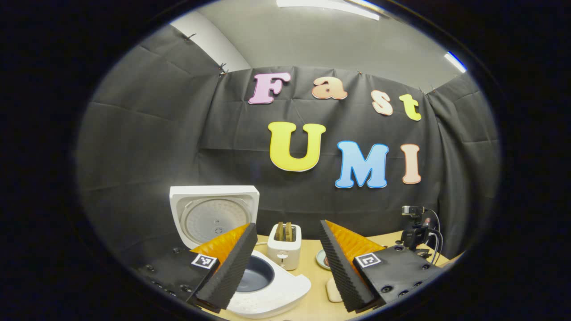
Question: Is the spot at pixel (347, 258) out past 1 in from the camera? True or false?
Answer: True

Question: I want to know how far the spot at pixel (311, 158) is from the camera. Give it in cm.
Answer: 84.7 cm

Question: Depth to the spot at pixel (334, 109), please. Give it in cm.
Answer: 84.9 cm

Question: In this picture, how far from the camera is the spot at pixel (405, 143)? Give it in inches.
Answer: 28.9 in

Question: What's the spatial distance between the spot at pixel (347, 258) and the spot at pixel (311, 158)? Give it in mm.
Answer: 791 mm

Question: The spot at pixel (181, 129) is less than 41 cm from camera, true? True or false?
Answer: False

